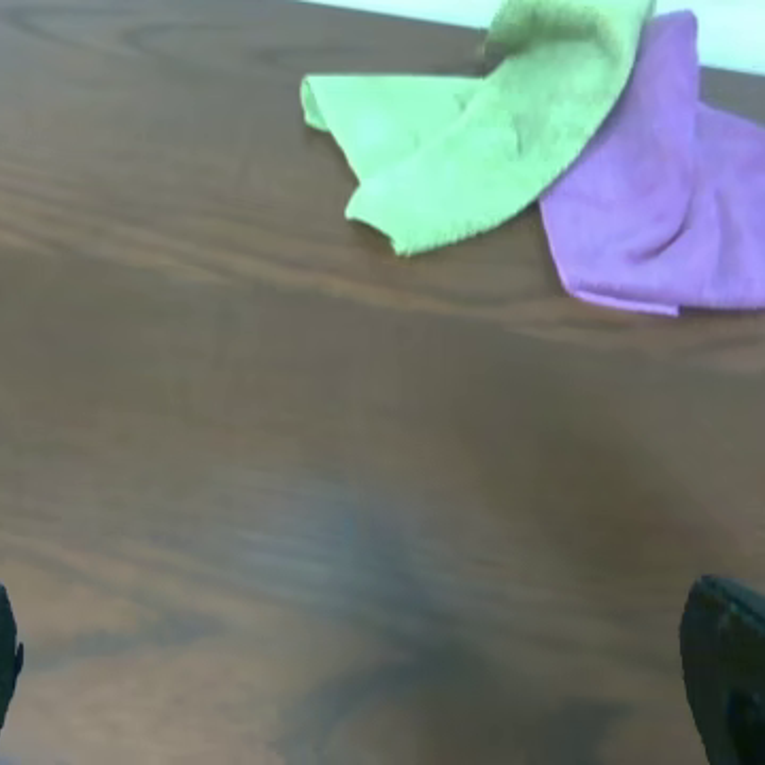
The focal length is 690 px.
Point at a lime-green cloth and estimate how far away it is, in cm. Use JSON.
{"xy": [460, 145], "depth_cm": 43.8}
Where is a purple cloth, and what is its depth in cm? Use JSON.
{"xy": [691, 205], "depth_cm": 41.4}
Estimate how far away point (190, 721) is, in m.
0.241
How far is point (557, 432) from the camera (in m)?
0.332
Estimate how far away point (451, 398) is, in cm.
33.9
